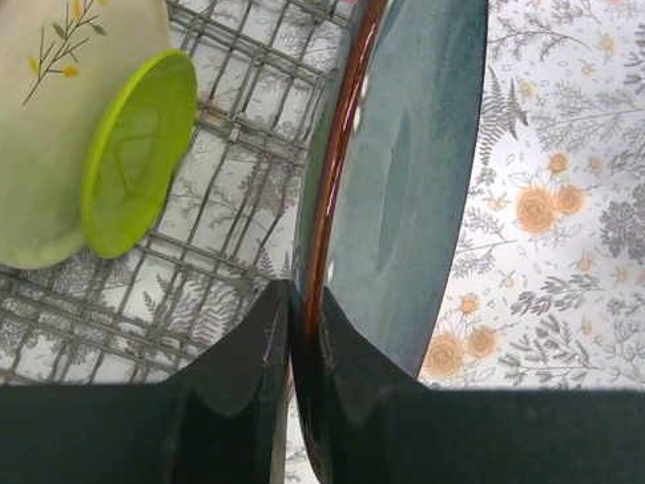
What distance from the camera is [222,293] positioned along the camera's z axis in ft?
1.438

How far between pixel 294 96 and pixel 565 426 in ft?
1.485

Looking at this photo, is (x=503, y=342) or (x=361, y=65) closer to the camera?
(x=361, y=65)

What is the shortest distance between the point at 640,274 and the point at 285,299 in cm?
54.2

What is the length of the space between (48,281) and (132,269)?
0.211 feet

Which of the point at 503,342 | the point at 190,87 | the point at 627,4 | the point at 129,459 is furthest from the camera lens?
the point at 627,4

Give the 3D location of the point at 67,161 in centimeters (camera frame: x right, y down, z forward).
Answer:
(-16.1, -5.1, 32.2)

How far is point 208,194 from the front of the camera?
43.2cm

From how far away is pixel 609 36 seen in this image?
555 mm

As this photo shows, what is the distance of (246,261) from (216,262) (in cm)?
2.7

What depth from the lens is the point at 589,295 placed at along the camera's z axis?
21.09 inches

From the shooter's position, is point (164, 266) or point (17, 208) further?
point (164, 266)

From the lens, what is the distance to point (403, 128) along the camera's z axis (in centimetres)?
19.8

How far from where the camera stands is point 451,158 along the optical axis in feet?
0.854

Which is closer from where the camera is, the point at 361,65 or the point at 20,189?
the point at 361,65

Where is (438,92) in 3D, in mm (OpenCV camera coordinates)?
(49, -63, 220)

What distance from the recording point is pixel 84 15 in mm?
293

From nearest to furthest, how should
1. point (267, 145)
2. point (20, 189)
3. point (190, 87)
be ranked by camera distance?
1. point (20, 189)
2. point (190, 87)
3. point (267, 145)

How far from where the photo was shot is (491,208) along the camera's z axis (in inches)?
20.08

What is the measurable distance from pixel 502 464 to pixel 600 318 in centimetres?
57.8

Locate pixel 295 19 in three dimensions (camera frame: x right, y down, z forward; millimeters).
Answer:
(-24, -200, 464)

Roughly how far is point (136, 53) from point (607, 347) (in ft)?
1.692

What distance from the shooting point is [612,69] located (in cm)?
55.4
